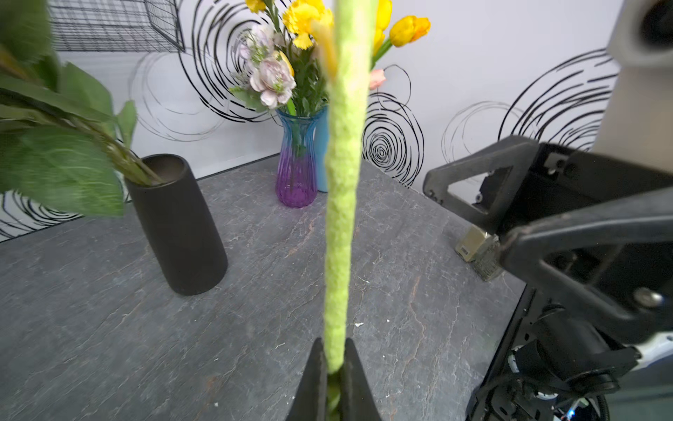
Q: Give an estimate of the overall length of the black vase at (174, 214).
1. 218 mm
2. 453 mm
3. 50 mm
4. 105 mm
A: 1
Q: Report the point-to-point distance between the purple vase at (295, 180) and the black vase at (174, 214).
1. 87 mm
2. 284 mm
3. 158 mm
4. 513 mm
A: 2
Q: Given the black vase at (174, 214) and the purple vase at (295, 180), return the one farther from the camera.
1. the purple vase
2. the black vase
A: 1
